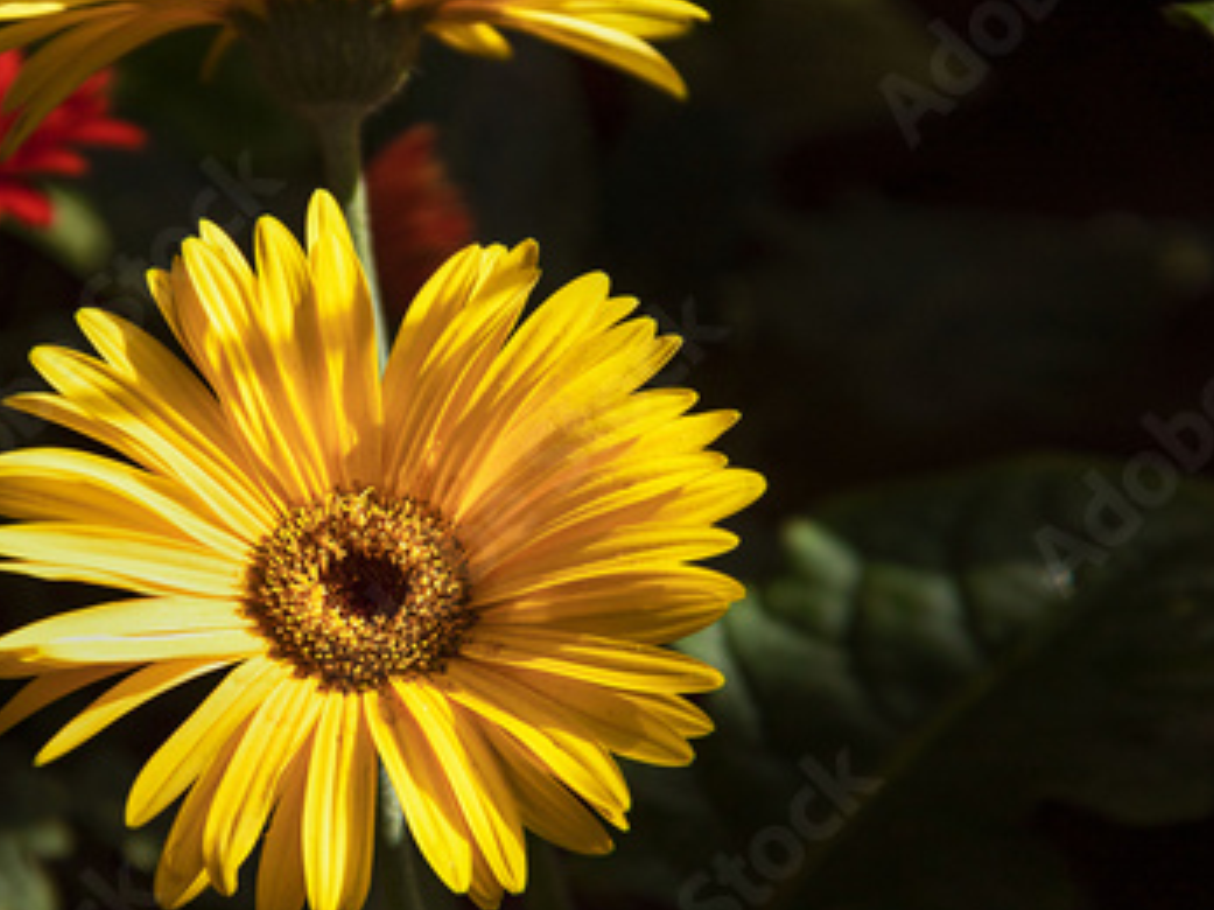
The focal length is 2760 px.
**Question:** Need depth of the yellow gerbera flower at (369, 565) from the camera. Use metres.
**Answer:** 0.337 meters

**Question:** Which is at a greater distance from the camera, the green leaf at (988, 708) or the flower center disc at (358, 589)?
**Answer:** the green leaf

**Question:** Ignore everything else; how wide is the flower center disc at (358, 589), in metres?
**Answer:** 0.027 meters

